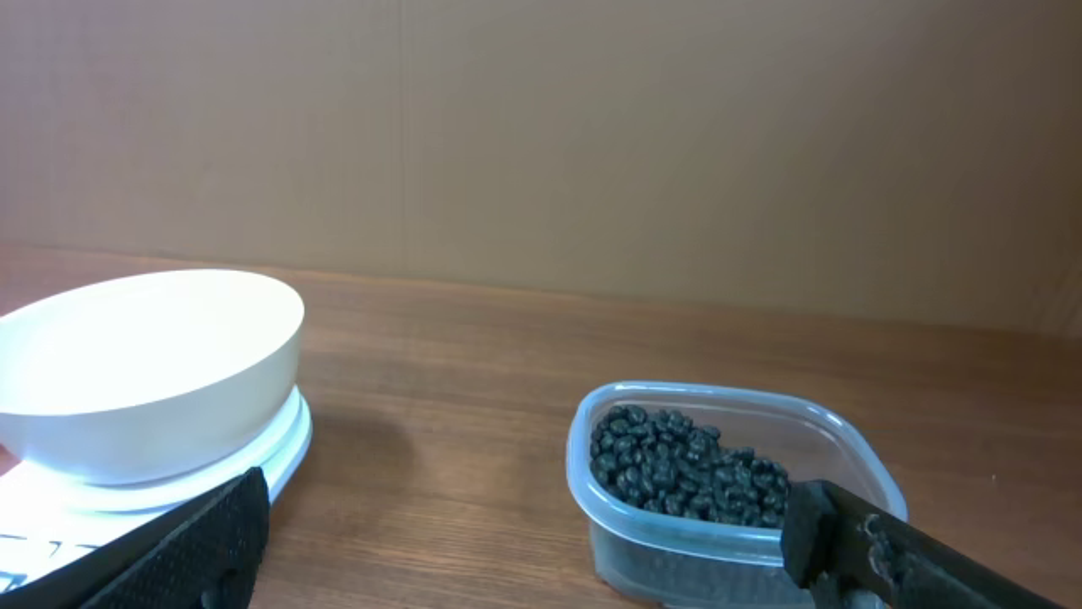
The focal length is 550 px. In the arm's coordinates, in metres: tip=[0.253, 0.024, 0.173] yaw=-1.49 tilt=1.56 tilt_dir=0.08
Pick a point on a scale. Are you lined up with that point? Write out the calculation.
Scale: pixel (65, 516)
Where the gripper would land if lowered vertically: below the picture
Offset right in the picture ≈ -0.239 m
Offset up in the picture ≈ 0.135 m
Picture right, in the arm's axes = (cos(yaw), sin(yaw)) = (cos(-1.49), sin(-1.49)) = (0.081, -0.997)
Picture up, in the arm's axes = (-sin(yaw), cos(yaw)) = (0.997, 0.081)
Move = offset right × picture right + offset up × picture up = -0.239 × (0.081, -0.997) + 0.135 × (0.997, 0.081) = (0.115, 0.249) m
Goal = tip + move = (0.253, 0.024) + (0.115, 0.249) = (0.368, 0.273) m
Length of the move = √(0.115² + 0.249²) = 0.274 m
Lined up (within 0.02 m)? 0.274 ≥ 0.02, so no
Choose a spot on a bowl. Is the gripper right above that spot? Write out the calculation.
Bowl: pixel (147, 357)
Where the gripper would land if lowered vertically: below the picture
Offset right in the picture ≈ -0.258 m
Offset up in the picture ≈ 0.242 m
Picture right, in the arm's axes = (cos(yaw), sin(yaw)) = (cos(-1.49), sin(-1.49)) = (0.081, -0.997)
Picture up, in the arm's axes = (-sin(yaw), cos(yaw)) = (0.997, 0.081)
Move = offset right × picture right + offset up × picture up = -0.258 × (0.081, -0.997) + 0.242 × (0.997, 0.081) = (0.220, 0.277) m
Goal = tip + move = (0.253, 0.024) + (0.220, 0.277) = (0.473, 0.301) m
Length of the move = √(0.220² + 0.277²) = 0.354 m
Lined up (within 0.02 m)? 0.354 ≥ 0.02, so no
